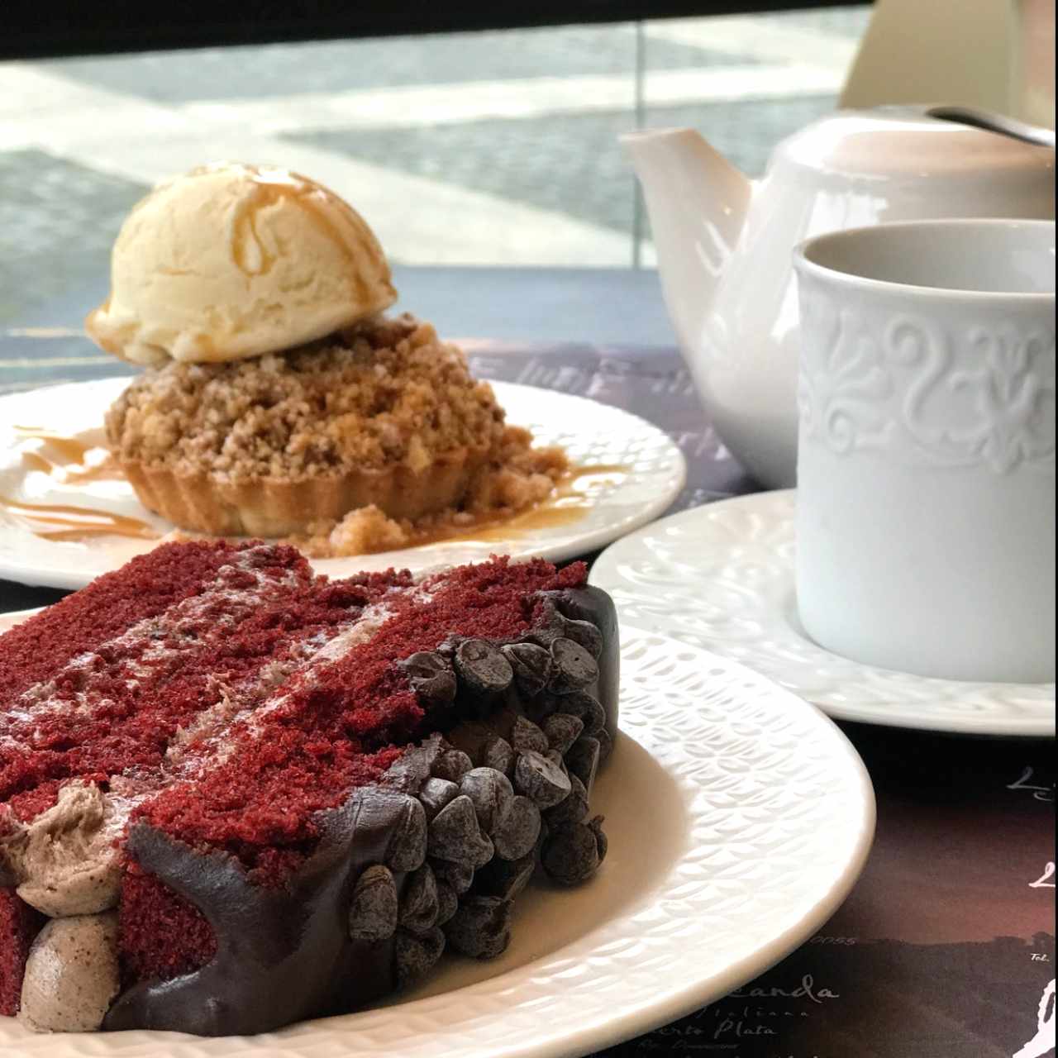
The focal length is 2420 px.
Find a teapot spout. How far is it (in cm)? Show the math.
Pixel: (688, 216)
Edge pixels: (679, 129), (693, 347)
Size in the image = sqrt((693 - 679)^2 + (347 - 129)^2) = 218 px
True size ≈ 4.8 cm
Depth = focal length * true size / size in the image = 2420 * 4.8 / 218 = 53.3 cm
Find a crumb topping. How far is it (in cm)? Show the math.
Pixel: (312, 410)
Edge pixels: (106, 426), (490, 390)
Size in the image = sqrt((490 - 106)^2 + (426 - 390)^2) = 386 px
True size ≈ 8.1 cm
Depth = focal length * true size / size in the image = 2420 * 8.1 / 386 = 50.8 cm
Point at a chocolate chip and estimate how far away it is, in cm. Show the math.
Pixel: (374, 906)
Edge pixels: (369, 941), (378, 864)
Size in the image = sqrt((378 - 369)^2 + (941 - 864)^2) = 78 px
True size ≈ 1.1 cm
Depth = focal length * true size / size in the image = 2420 * 1.1 / 78 = 34.1 cm
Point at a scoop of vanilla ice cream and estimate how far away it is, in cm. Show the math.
Pixel: (237, 268)
Edge pixels: (89, 314), (377, 242)
Size in the image = sqrt((377 - 89)^2 + (314 - 242)^2) = 297 px
True size ≈ 6.3 cm
Depth = focal length * true size / size in the image = 2420 * 6.3 / 297 = 51.3 cm
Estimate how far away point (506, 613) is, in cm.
38.0
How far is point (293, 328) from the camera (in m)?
0.512
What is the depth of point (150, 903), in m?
0.332
